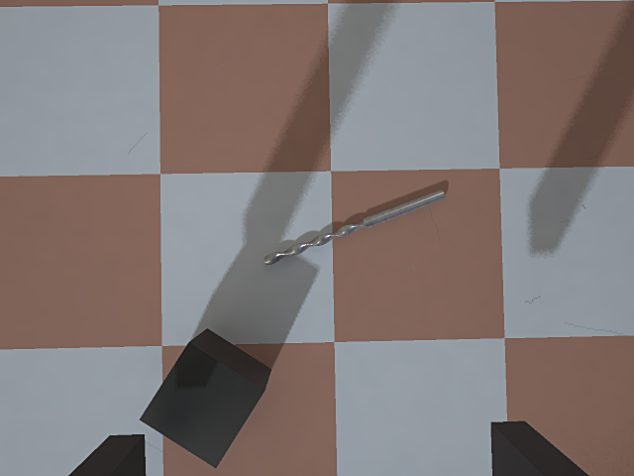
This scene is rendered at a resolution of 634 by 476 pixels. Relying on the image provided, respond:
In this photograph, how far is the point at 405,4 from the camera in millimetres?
153

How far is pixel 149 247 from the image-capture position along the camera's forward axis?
150mm

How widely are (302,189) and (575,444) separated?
114 mm

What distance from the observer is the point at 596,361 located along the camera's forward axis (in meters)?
0.151

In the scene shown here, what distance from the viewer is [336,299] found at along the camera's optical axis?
15.0 centimetres

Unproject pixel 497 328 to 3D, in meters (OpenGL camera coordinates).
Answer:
(0.056, -0.028, -0.151)

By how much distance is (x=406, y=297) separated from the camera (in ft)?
0.494

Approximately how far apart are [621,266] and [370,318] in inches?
3.13

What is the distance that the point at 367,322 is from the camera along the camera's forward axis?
0.150m

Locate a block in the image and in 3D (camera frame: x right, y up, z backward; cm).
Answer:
(207, 397), at (-2.8, -4.1, -12.6)

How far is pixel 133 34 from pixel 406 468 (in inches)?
6.18

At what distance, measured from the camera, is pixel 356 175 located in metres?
0.151

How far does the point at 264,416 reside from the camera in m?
0.149

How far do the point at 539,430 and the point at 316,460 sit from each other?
0.069m

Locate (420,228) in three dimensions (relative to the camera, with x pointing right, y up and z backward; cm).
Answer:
(3.2, 0.3, -15.1)
